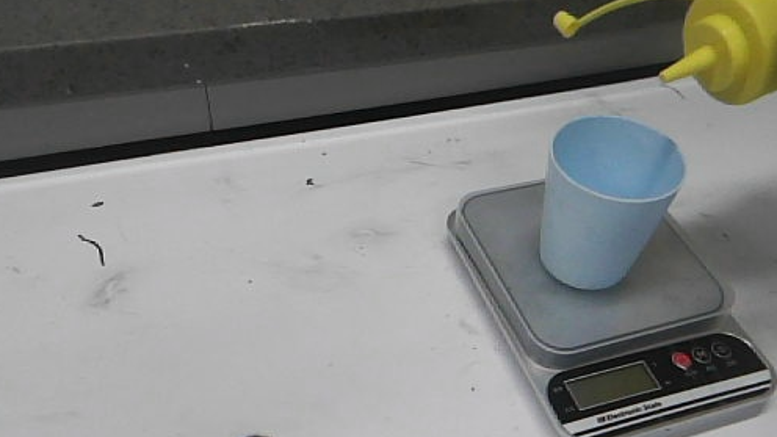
Would the scale located at x=641, y=362 sit on the left once the photo is rotated through 180 degrees?
A: yes
B: no
A
If the robot shifts sideways to the camera's left, does it go away from or toward the cup?
A: toward
B: away from
B
